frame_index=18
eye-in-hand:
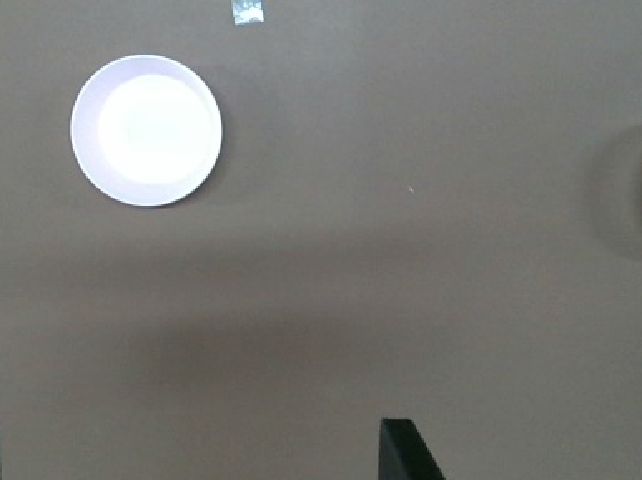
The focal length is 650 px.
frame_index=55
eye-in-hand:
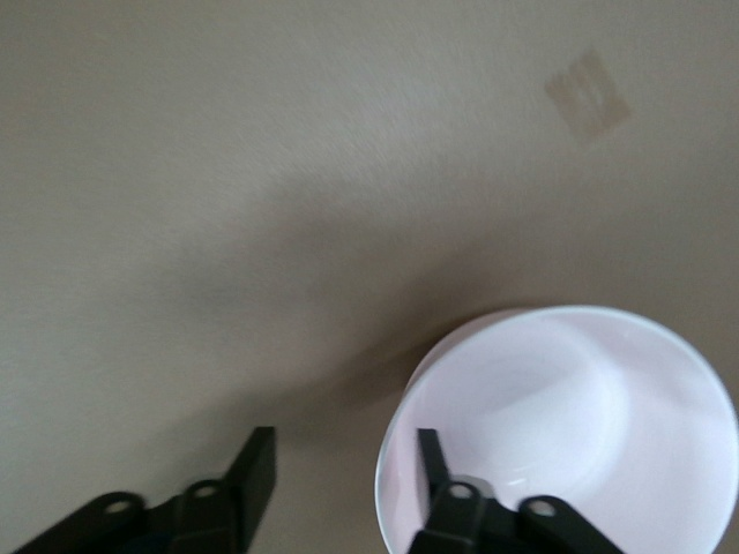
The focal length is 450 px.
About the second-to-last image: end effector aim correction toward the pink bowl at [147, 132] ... left by 2 inches, up by 3 inches
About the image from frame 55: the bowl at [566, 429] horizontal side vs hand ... right
